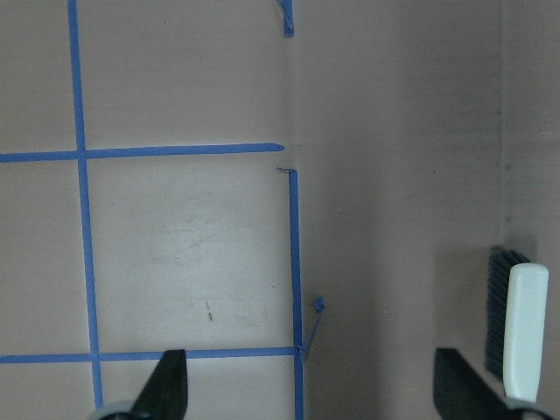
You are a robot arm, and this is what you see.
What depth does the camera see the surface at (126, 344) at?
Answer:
approximately 47.8 cm
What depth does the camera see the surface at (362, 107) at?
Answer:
approximately 45.7 cm
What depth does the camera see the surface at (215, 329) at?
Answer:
approximately 47.6 cm
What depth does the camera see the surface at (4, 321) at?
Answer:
approximately 47.6 cm
